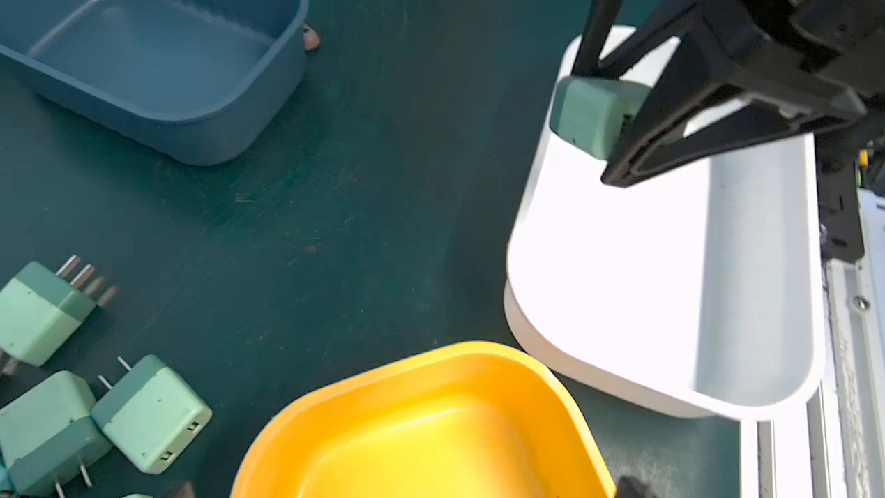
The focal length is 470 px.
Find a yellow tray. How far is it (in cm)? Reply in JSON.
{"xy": [424, 485], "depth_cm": 24.9}
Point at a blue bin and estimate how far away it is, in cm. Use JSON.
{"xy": [145, 26], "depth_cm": 40.3}
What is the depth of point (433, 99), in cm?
37.8
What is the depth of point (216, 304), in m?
0.294
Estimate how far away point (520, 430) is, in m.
0.258
